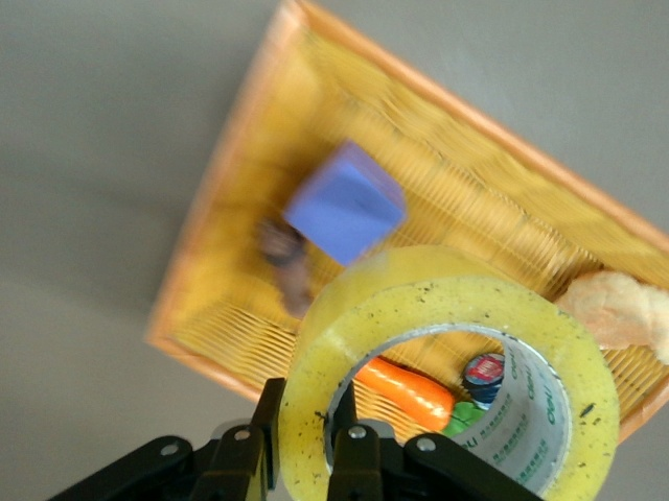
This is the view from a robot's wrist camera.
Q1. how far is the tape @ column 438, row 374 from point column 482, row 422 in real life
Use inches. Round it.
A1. Looks like 9 inches.

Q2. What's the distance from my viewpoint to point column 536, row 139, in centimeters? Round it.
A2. About 32 centimeters from the camera.

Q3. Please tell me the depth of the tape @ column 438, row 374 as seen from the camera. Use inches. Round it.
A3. 16 inches from the camera.

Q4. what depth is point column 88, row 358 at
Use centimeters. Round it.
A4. I'd estimate 42 centimeters.

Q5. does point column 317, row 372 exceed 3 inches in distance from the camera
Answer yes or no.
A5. yes

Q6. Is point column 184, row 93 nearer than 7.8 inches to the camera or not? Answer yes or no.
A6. no

